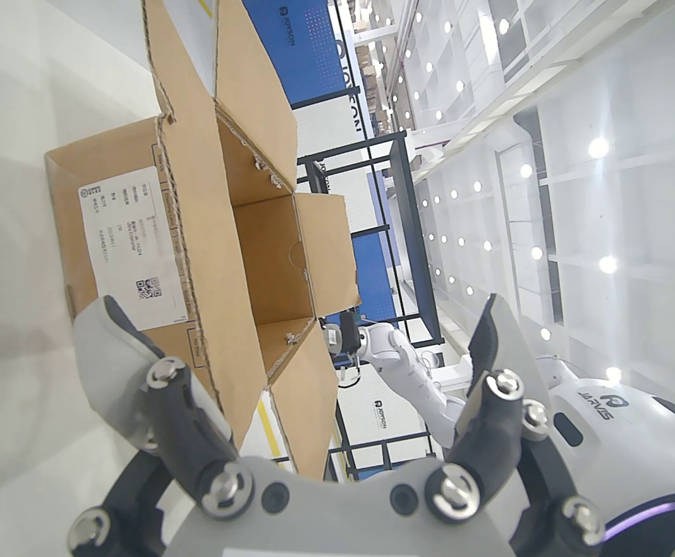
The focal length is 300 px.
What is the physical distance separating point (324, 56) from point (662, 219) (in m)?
4.329

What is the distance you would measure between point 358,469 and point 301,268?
383.4cm

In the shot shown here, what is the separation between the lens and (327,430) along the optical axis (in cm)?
36.0

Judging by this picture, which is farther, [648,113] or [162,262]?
[648,113]

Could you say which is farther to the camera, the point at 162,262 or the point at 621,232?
the point at 621,232

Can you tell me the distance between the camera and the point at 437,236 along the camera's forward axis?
7.097 meters

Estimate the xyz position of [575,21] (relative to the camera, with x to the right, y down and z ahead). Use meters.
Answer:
(2.832, -3.071, 3.307)

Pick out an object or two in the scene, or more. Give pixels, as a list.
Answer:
- box [227,231]

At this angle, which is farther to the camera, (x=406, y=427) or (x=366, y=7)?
(x=366, y=7)

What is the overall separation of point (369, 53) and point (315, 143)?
423.5 centimetres

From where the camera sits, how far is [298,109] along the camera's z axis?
306.7 cm

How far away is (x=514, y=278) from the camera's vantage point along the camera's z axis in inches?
217.42

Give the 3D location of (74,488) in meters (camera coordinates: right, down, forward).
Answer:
(-0.195, 0.155, 0.207)

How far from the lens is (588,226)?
4166 millimetres

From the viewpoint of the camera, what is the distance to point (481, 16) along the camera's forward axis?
430.6 centimetres

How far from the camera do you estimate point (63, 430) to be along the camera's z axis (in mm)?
213

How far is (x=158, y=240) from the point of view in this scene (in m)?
0.244

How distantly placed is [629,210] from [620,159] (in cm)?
66.3
